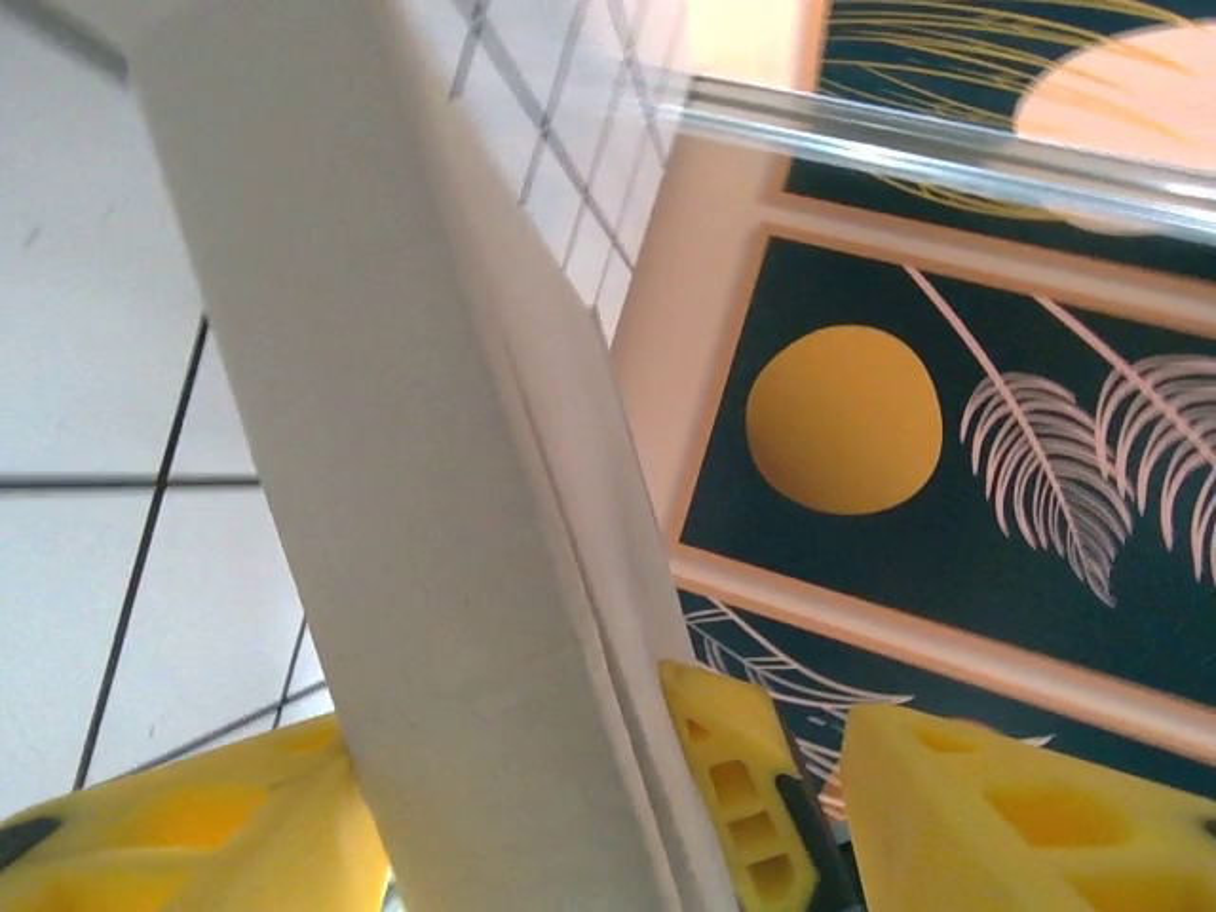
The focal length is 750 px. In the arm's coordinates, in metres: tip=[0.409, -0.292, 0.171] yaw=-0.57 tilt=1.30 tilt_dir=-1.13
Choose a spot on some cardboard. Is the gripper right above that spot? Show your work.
Cardboard: at (418, 475)
Spot straight below the gripper: left of the image
Error right in the image ≈ 0.011 m
Error up in the image ≈ 0.032 m
Image right, in the arm's axes = (cos(yaw), sin(yaw)) = (cos(-0.57), sin(-0.57)) = (0.842, -0.540)
Image up, in the arm's axes = (-sin(yaw), cos(yaw)) = (0.540, 0.842)
Move = error right · image right + error up · image up = 0.011 · (0.842, -0.540) + 0.032 · (0.540, 0.842) = (0.027, 0.021) m
New position = tip + move = (0.409, -0.292) + (0.027, 0.021) = (0.436, -0.271) m
Length of the move = √(0.027² + 0.021²) = 0.034 m
Lined up (within 0.02 m)? 0.034 ≥ 0.02, so no
